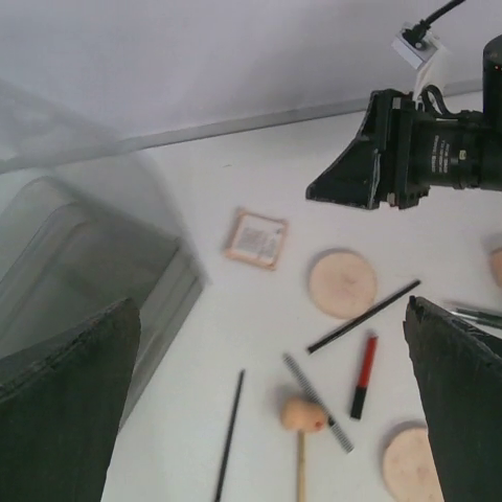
Query: Trimming one side off the image so that the disc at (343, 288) stays in, which side goes, the left or right?
Result: left
Query: If the image were mirrored left to right before planning, on which side, right or left, would the disc appear?
Result: left
